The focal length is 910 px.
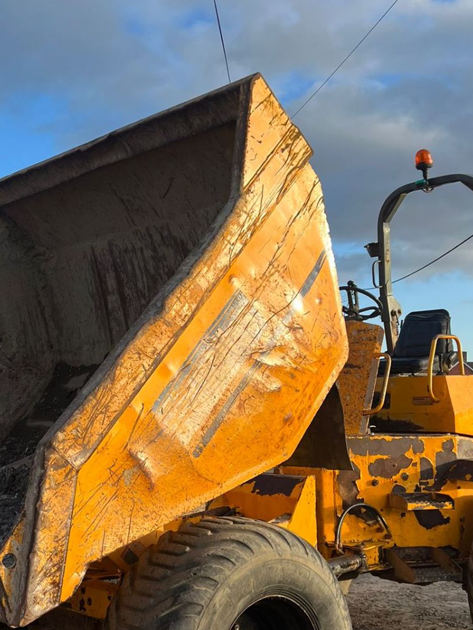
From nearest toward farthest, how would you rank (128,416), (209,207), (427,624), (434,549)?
(128,416) < (209,207) < (434,549) < (427,624)

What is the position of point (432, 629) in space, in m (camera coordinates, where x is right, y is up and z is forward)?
(1.49, -2.41, 7.04)

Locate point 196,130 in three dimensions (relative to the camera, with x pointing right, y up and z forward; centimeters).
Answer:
(-20, 91, 449)

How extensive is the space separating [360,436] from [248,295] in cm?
175

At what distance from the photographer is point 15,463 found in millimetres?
4760

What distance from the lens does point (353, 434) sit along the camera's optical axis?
525 centimetres

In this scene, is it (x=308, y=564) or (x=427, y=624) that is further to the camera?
(x=427, y=624)

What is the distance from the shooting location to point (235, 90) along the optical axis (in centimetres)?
417

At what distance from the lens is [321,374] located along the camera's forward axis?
4210 millimetres

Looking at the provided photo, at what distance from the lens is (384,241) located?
6952 mm

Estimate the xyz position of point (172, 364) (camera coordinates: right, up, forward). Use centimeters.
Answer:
(-25, -19, 350)

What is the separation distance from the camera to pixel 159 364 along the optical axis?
3.44 meters

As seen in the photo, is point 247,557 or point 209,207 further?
point 209,207

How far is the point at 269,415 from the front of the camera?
3.93m

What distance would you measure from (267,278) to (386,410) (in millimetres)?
2465

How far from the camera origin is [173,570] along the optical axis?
3.46 metres

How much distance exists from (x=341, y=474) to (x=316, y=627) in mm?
1377

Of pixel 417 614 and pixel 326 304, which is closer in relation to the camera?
pixel 326 304

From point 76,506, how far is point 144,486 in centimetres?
36

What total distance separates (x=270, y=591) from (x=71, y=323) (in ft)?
7.91

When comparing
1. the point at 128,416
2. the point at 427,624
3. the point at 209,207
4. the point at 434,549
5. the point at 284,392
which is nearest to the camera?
the point at 128,416

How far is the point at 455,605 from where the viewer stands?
26.3ft

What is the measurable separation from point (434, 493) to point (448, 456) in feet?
0.84
